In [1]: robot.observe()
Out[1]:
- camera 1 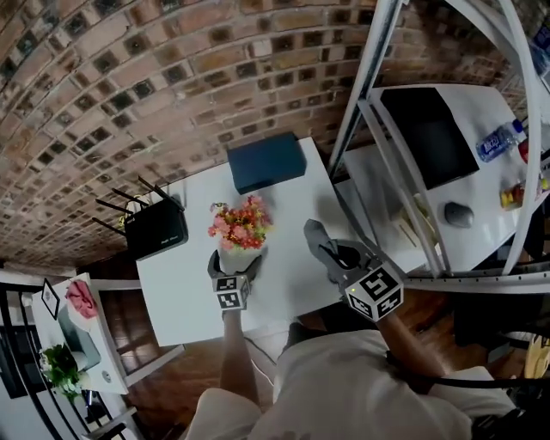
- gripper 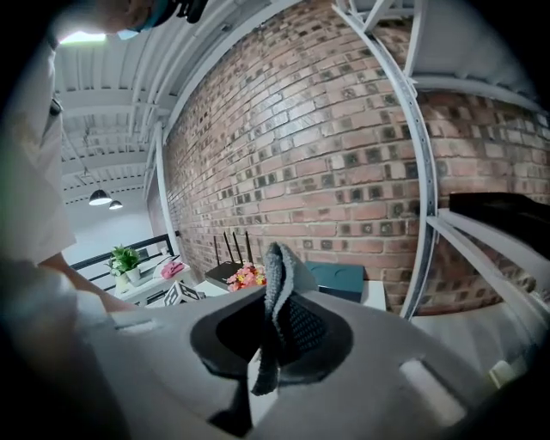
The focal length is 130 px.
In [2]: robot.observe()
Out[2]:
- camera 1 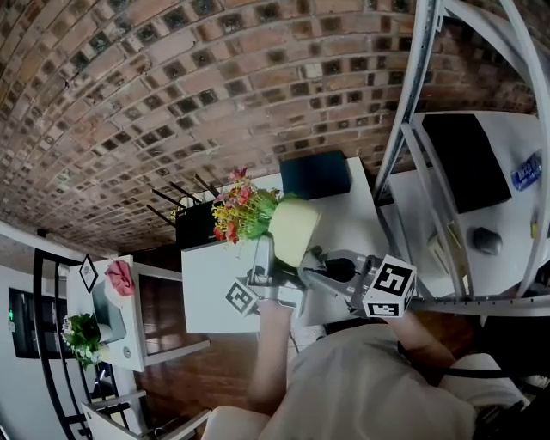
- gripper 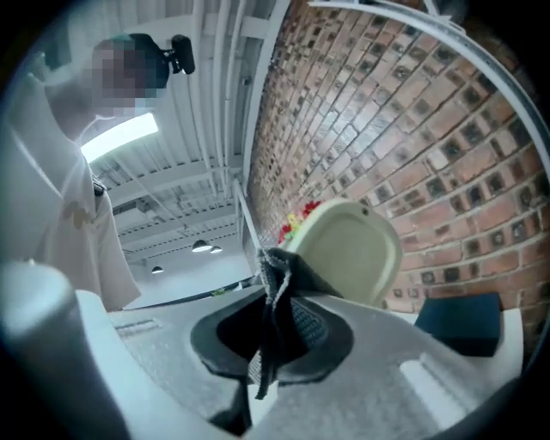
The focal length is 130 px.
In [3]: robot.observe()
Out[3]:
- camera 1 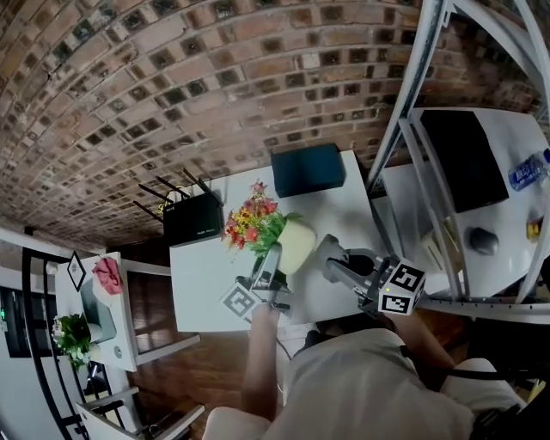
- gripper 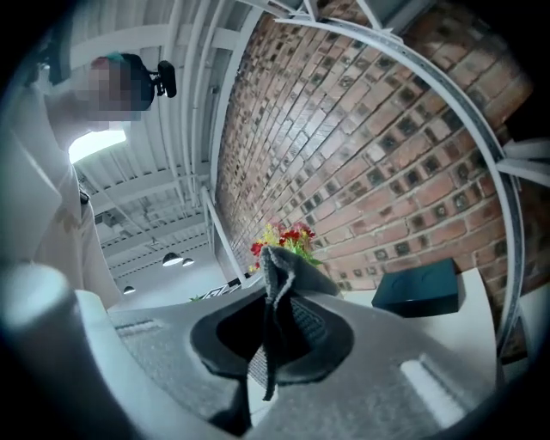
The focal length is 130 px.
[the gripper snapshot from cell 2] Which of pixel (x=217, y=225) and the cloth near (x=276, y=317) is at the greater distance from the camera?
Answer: Between pixel (x=217, y=225) and the cloth near (x=276, y=317), the object deeper in the scene is pixel (x=217, y=225).
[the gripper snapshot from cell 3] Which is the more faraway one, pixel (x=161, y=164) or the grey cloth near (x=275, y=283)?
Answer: Comparing the grey cloth near (x=275, y=283) and pixel (x=161, y=164), the more distant object is pixel (x=161, y=164).
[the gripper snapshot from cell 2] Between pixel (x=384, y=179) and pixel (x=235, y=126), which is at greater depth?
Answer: Of pixel (x=384, y=179) and pixel (x=235, y=126), the one sitting further away is pixel (x=235, y=126).
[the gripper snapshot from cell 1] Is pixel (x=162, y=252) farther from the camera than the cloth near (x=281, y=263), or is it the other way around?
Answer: In terms of distance to the camera, between pixel (x=162, y=252) and the cloth near (x=281, y=263) the larger belongs to pixel (x=162, y=252).
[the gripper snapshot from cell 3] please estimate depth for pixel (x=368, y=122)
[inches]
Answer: From the lens, pixel (x=368, y=122) is about 11.2 inches away.
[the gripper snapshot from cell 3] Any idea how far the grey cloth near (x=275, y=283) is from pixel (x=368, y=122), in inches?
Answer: Measured in 3D, the distance from the grey cloth near (x=275, y=283) to pixel (x=368, y=122) is 18.9 inches.
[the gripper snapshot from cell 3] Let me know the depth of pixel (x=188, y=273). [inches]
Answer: From where the picture was taken, pixel (x=188, y=273) is about 148.7 inches away.
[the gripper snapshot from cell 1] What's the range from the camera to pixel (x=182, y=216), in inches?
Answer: Pixel (x=182, y=216) sits 53.4 inches from the camera.
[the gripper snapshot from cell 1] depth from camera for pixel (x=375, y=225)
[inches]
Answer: Pixel (x=375, y=225) appears at a camera distance of 14.8 inches.
